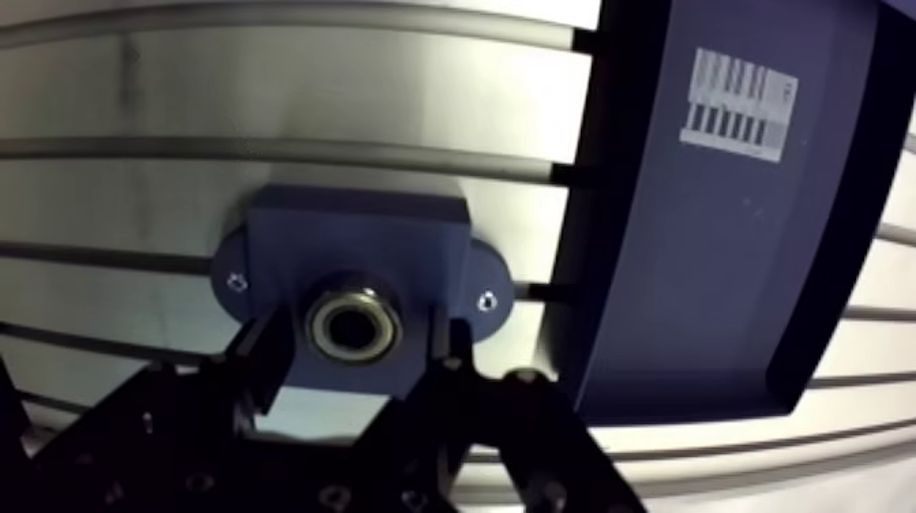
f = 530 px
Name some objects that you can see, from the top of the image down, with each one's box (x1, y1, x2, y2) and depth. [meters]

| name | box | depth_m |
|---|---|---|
| blue mounting block | [211, 186, 514, 396] | 0.172 |
| metal ring | [308, 288, 402, 364] | 0.172 |

